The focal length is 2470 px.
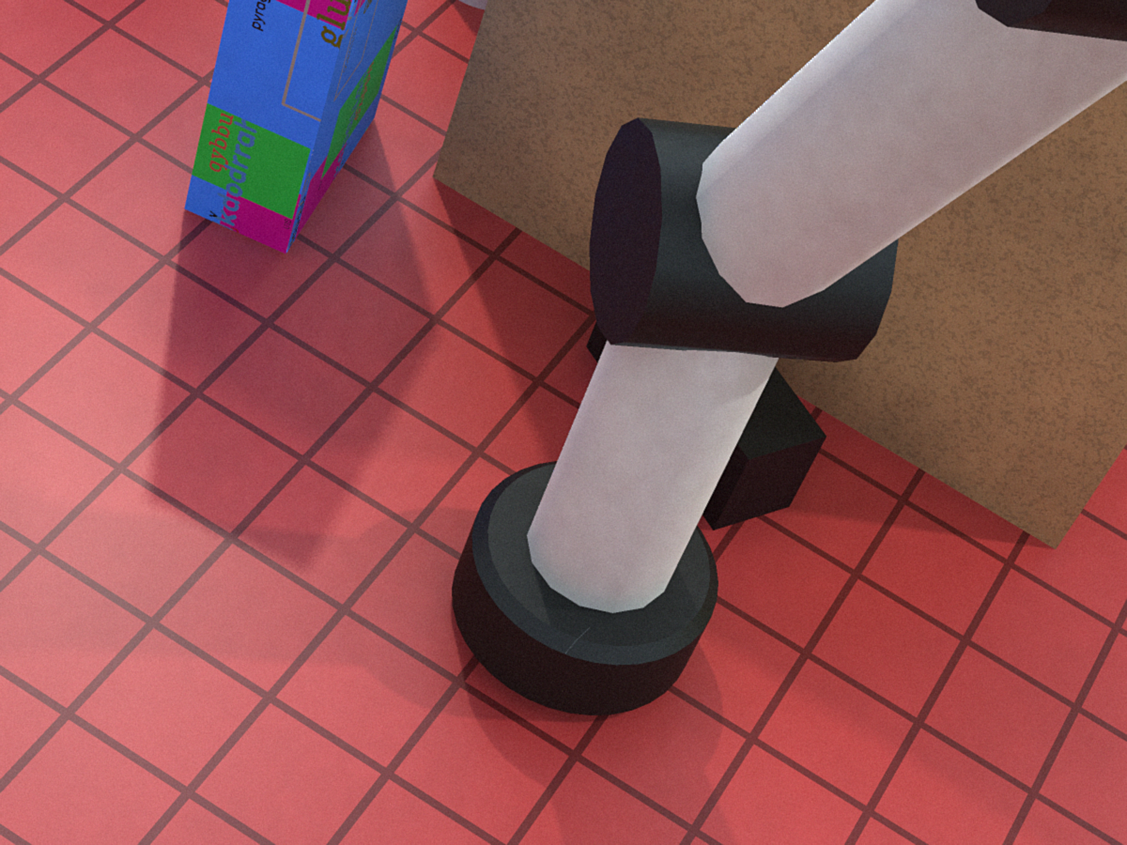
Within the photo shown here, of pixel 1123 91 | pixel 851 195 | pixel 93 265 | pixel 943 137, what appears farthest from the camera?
pixel 93 265

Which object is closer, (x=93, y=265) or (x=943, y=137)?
(x=943, y=137)

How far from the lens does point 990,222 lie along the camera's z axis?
793 mm

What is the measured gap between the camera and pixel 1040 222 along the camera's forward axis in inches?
30.85

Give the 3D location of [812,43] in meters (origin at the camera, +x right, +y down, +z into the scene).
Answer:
(0.079, -0.121, 0.786)

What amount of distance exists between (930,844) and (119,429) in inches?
11.24

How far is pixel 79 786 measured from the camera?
69.5 cm

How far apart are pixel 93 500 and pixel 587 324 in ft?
0.647

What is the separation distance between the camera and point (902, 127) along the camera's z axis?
20.69 inches

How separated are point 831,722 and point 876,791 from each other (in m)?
0.027

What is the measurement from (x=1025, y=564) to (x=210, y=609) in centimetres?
28.6

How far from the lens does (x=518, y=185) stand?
2.892ft

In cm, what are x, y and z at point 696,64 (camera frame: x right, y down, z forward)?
(4.4, -11.8, 81.3)

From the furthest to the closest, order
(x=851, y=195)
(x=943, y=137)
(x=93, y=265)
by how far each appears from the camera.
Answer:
1. (x=93, y=265)
2. (x=851, y=195)
3. (x=943, y=137)

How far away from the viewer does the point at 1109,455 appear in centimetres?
82.5

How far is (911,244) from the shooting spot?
81.3 centimetres

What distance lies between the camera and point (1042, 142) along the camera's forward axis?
0.766m

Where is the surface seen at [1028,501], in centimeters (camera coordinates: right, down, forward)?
(16.1, 2.7, 85.3)

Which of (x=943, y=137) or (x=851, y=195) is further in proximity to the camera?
(x=851, y=195)

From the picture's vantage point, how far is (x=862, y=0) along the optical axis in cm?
76.7

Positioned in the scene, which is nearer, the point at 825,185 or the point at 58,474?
the point at 825,185

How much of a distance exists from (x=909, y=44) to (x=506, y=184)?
38.6 cm

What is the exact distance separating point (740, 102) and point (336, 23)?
0.136 metres
